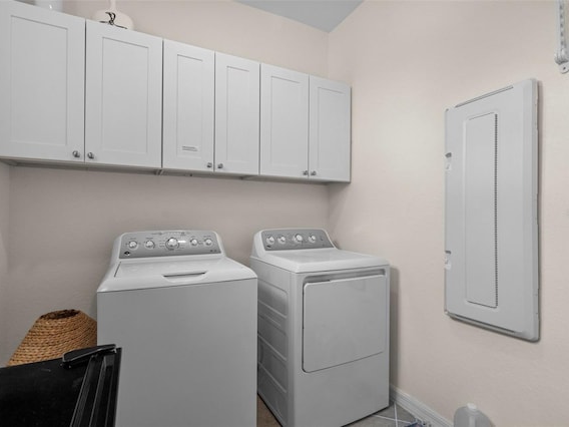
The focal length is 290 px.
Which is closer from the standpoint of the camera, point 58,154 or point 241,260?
point 58,154

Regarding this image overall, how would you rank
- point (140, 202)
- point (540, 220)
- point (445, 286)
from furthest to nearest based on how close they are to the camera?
point (140, 202) → point (445, 286) → point (540, 220)

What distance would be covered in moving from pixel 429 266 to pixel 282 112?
4.73 ft

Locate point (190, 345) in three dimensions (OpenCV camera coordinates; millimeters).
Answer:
(-440, 619, 1342)

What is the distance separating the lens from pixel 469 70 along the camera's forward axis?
1.57 metres

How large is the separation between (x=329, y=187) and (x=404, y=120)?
3.04ft

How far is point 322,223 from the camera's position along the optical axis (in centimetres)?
267

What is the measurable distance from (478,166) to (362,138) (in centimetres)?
96

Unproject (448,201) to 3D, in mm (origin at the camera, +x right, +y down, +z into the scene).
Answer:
(921, -65, 1624)

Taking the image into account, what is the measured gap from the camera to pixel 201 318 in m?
1.37

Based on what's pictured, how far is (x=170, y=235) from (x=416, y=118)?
5.76 feet

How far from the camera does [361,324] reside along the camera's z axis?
1.76 metres

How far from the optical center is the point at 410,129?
1.90 m

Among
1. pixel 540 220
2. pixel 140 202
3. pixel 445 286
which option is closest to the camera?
pixel 540 220

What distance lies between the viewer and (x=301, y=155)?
2.18 metres

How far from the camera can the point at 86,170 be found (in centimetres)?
183

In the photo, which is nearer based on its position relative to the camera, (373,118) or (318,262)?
(318,262)

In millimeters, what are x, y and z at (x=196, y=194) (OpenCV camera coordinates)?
(-663, -140, 2159)

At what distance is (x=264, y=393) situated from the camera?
6.30 ft

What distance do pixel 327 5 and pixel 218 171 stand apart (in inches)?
64.8

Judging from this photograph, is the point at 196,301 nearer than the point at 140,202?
Yes

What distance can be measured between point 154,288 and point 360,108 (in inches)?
77.1

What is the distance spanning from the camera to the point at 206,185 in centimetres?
219
